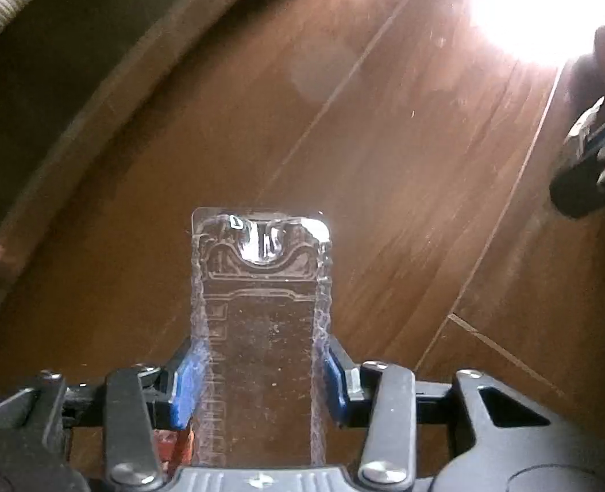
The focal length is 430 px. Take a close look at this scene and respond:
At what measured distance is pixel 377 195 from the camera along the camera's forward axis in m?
0.274

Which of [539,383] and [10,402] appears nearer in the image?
[10,402]

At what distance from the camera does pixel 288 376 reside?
12.2cm

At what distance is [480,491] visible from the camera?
0.174 ft

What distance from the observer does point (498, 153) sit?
11.07 inches

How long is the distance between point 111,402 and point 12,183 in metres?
0.133

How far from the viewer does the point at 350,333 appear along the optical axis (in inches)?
10.21

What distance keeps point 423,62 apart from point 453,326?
0.189 metres

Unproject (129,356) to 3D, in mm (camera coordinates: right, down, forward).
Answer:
(-109, 71, 252)

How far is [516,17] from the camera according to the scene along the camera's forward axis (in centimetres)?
30.7

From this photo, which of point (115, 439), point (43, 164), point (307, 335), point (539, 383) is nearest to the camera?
point (115, 439)

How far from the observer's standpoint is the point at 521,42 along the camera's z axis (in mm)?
301

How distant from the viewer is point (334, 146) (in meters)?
0.279

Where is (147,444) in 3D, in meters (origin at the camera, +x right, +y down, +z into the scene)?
(-0.026, 0.034, 0.064)

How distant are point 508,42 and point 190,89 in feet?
0.851

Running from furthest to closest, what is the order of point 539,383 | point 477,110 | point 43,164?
point 477,110
point 539,383
point 43,164

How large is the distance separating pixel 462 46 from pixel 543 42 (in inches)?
3.42

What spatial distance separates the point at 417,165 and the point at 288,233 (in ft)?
0.592

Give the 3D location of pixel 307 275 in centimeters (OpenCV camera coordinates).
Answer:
(0.2, 0.9, 12.5)

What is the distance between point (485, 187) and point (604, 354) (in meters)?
0.158

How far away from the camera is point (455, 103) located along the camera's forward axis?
288 millimetres

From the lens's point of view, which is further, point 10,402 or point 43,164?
point 43,164

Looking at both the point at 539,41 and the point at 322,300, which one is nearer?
the point at 322,300
